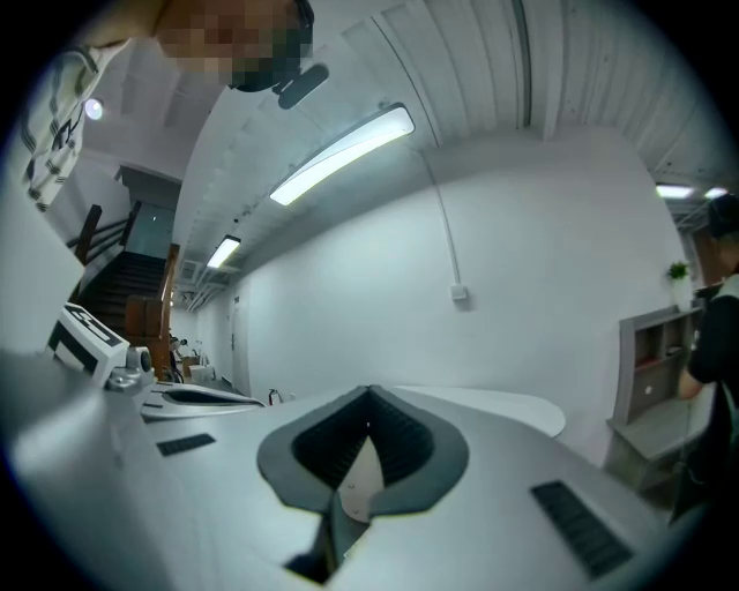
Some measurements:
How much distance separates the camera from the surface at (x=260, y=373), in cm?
211.9 cm.
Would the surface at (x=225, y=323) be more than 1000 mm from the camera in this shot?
Yes.
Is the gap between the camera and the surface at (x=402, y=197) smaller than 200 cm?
Yes.
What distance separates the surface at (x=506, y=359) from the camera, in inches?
31.3 in.
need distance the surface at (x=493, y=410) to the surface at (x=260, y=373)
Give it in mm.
2663 mm.
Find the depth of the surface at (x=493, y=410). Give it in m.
0.593 m.
